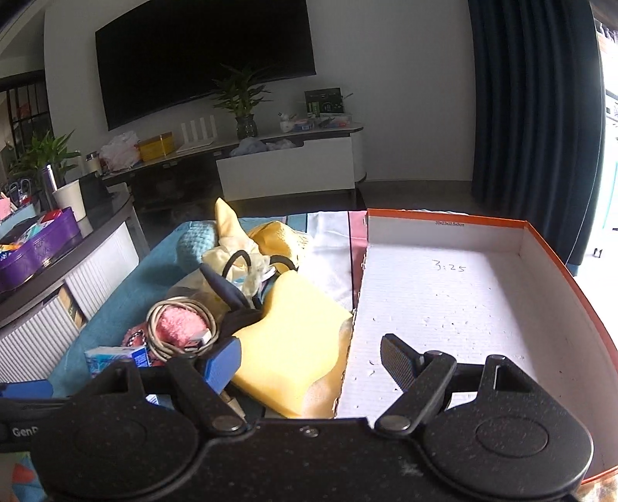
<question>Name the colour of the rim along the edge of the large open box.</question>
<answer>Orange</answer>
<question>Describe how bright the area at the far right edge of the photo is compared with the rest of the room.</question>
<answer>Much brighter, overexposed</answer>
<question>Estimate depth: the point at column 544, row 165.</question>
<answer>around 28.8 inches</answer>
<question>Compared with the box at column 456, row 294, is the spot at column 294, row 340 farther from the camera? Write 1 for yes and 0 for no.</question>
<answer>0</answer>
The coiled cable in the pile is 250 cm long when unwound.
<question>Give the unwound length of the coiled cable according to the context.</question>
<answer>The coiled cable is 250 cm long when unwound.</answer>
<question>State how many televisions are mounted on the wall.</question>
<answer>One</answer>
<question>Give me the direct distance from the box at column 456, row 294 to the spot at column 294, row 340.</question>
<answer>around 6.8 inches</answer>
